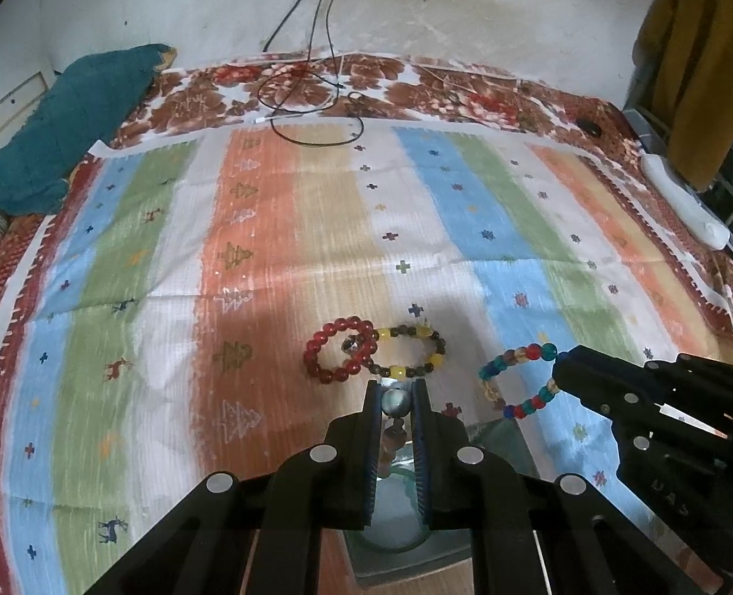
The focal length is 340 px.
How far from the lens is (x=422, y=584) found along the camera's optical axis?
0.183 metres

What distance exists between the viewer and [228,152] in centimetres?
51.3

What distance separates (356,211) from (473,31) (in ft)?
2.722

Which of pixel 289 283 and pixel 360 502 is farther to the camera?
pixel 289 283

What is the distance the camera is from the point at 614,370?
0.408 feet

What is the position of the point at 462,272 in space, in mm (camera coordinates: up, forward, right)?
(30, 385, 113)

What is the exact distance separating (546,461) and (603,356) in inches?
6.95

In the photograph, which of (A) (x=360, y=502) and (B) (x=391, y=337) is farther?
(B) (x=391, y=337)

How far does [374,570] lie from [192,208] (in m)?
0.476

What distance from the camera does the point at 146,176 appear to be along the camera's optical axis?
470mm

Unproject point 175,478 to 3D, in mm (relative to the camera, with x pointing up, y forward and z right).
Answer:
(-148, 216, -164)

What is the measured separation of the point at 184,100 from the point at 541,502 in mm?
930

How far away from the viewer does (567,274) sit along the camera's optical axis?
16.59 inches

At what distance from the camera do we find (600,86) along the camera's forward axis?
85.9cm

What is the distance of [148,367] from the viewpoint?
27.7 cm

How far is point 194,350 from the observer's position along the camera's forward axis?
0.295m

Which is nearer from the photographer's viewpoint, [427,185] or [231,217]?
[231,217]
